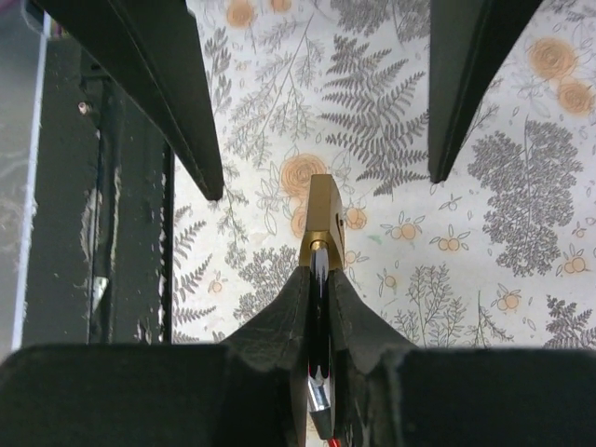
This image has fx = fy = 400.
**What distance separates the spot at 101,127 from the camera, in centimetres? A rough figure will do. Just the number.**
38

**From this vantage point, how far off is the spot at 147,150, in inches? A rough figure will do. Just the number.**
14

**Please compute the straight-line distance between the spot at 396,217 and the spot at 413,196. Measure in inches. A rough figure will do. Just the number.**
1

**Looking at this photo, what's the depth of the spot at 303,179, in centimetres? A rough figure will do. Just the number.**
34

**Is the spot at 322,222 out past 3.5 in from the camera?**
Yes.

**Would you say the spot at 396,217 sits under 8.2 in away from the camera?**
No.

